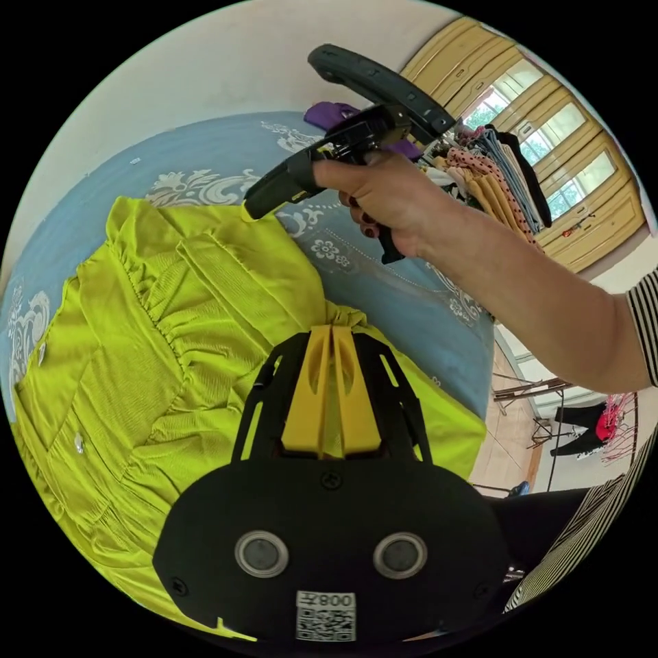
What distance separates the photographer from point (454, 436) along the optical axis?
21.9 cm

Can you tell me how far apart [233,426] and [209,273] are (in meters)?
0.142

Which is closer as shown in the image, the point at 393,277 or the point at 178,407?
the point at 178,407

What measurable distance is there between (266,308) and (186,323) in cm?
7.7

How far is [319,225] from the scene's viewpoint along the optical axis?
0.261 meters

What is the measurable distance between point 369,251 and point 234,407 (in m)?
0.274

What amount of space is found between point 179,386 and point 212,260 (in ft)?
0.404

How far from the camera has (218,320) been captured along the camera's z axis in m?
0.158

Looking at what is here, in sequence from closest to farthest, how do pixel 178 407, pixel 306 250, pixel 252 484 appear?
pixel 252 484 < pixel 178 407 < pixel 306 250

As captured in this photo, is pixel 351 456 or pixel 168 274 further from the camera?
pixel 168 274

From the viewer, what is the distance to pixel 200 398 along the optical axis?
135 mm

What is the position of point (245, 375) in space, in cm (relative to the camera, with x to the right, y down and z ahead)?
(-7.9, 3.7, 15.9)

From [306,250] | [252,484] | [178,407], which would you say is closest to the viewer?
[252,484]

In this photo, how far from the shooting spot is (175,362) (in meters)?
0.135

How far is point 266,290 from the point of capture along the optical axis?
17.5 cm

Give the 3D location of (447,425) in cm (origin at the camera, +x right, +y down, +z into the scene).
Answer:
(15.9, 12.7, 22.2)

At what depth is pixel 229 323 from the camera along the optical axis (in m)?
0.164

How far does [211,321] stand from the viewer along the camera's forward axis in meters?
0.155

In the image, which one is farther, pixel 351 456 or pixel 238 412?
pixel 238 412

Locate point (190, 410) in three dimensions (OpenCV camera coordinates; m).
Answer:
(-0.120, 0.064, 0.128)

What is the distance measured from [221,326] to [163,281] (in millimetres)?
76

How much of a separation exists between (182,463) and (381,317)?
0.268 m

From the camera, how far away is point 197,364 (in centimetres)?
14.3
